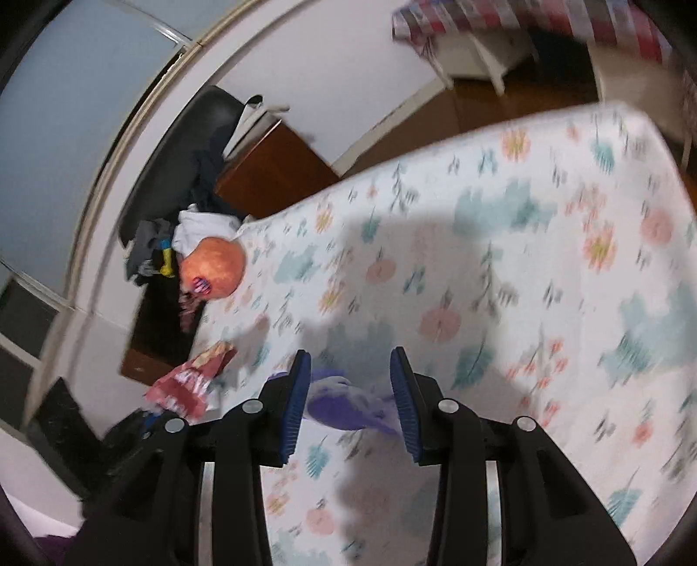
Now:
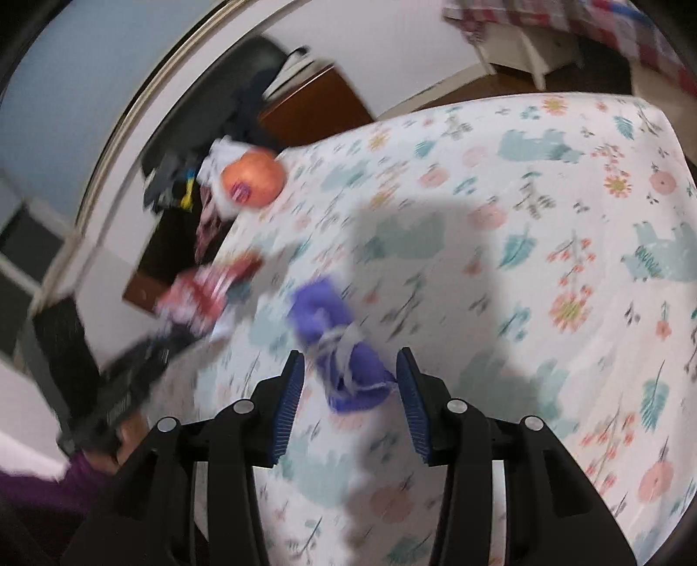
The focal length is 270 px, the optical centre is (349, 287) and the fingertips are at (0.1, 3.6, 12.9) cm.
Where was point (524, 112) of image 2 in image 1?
[480, 161]
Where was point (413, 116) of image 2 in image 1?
[357, 183]
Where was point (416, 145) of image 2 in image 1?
[361, 225]
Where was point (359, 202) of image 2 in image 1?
[309, 302]
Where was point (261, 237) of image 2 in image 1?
[228, 331]
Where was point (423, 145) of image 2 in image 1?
[368, 225]
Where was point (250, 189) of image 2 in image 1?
[210, 283]
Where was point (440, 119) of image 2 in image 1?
[385, 187]
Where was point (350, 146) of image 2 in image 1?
[298, 227]
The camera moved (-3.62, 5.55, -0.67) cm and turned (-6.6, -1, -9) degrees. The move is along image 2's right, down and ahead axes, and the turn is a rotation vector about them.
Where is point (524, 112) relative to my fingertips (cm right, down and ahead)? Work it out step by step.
In image 1: (480, 161)
Lens distortion: too large to triangulate
Depth by eye ≈ 14.8 cm
Right of the camera ≈ 14.2 cm
Down from the camera ≈ -14.2 cm
Offset = (right, down, depth) - fingertips = (14.2, -14.2, 14.8) - (0.1, 3.6, 12.9) = (14.1, -17.8, 1.9) cm
Between the fingers? no
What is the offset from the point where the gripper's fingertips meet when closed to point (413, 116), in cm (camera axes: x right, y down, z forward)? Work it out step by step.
In image 1: (357, 183)
Lens distortion: too large to triangulate
Depth by eye ≈ 22.0 cm
Right of the camera ≈ 6.2 cm
Down from the camera ≈ -16.7 cm
Offset = (right, down, depth) - fingertips = (6.2, -16.7, 22.0) - (0.1, 3.6, 12.9) = (6.1, -20.3, 9.1) cm
Between the fingers? no
